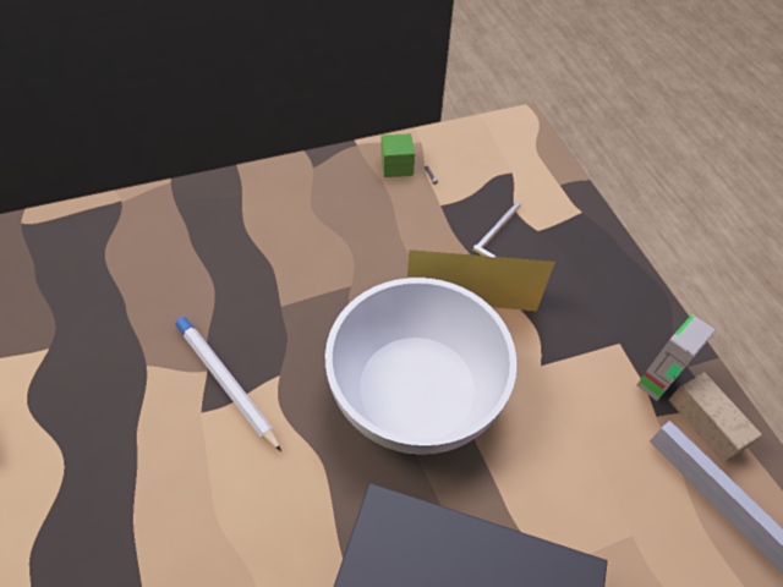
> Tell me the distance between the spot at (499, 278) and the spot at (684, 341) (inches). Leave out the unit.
5
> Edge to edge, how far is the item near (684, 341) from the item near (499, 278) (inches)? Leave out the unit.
4
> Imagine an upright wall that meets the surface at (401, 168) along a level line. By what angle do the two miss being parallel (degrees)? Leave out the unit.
0
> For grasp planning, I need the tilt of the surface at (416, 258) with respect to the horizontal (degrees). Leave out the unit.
90
